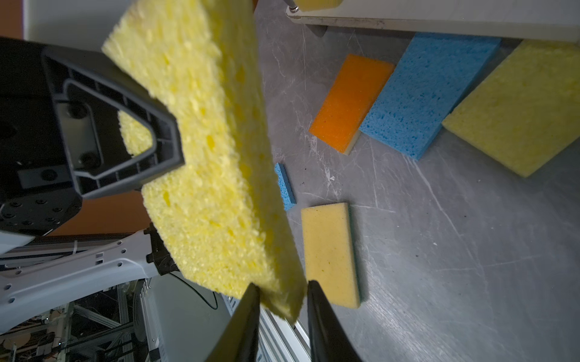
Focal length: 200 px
In a Ken Burns effect going from the pale yellow sponge at <329, 255> to the thick yellow sponge at <184, 46>, does the view drift right or left?
Answer:
left
To push the pale yellow sponge at <329, 255> away from the thick yellow sponge at <184, 46>, should I put my hand on the right or left side of the pale yellow sponge at <329, 255>, as seen from the camera?
Answer:
left
